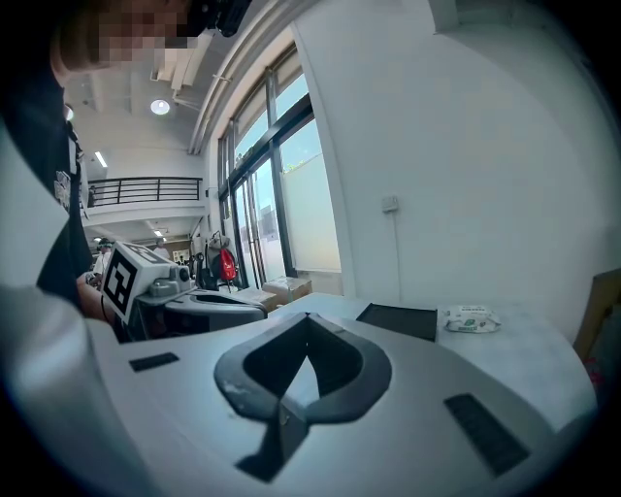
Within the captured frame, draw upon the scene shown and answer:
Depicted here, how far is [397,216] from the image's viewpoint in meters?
0.742

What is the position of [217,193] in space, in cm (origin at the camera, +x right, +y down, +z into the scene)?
(-251.4, -136.5, 350.4)

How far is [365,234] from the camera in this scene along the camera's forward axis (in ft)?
2.904

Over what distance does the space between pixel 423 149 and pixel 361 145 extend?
378mm

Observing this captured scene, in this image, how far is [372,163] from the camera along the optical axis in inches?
31.01

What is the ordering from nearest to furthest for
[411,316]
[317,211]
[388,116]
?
[411,316], [388,116], [317,211]

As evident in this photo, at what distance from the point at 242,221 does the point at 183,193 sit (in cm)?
273.1

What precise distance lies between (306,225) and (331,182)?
76.3 cm

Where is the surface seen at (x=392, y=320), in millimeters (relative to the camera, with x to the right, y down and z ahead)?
(263, 246, 401)

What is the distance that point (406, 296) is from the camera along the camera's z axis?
743mm

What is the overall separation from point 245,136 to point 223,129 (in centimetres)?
148.2

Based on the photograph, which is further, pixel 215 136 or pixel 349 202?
pixel 215 136

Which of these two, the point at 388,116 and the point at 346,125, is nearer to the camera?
the point at 388,116

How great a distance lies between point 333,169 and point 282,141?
1.322m

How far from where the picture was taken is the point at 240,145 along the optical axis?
9.436 feet

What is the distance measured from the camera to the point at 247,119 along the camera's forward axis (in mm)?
2586

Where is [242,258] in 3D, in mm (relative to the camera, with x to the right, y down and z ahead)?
(-1452, 320, 2958)

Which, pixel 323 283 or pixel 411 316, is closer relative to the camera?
pixel 411 316

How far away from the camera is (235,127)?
9.683 feet

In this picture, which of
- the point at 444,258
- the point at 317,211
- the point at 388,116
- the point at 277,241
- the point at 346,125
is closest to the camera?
the point at 444,258

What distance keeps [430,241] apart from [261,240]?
220.5 cm

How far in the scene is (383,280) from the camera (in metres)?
0.832

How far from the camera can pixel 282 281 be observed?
149.9cm
